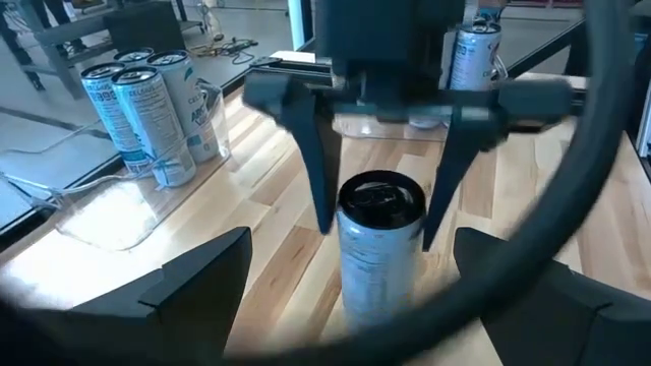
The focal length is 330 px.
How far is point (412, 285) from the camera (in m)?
0.224
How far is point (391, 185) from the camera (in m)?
0.208
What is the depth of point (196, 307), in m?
0.071
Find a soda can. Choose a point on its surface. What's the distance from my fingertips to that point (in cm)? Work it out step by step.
Where the fingertips would meet: pixel (358, 243), depth ~ 11.0 cm
Soda can: pixel (173, 61), depth ~ 43.4 cm
Forward = object depth - fingertip depth = 43.4 - 11.0 = 32.4 cm
Right of the fingertips ~ -21.5 cm
Down from the fingertips ~ -18.4 cm
Straight-line distance = sqrt(forward**2 + right**2 + down**2) = sqrt(32.4**2 + (-21.5)**2 + (-18.4)**2) = 43.0 cm
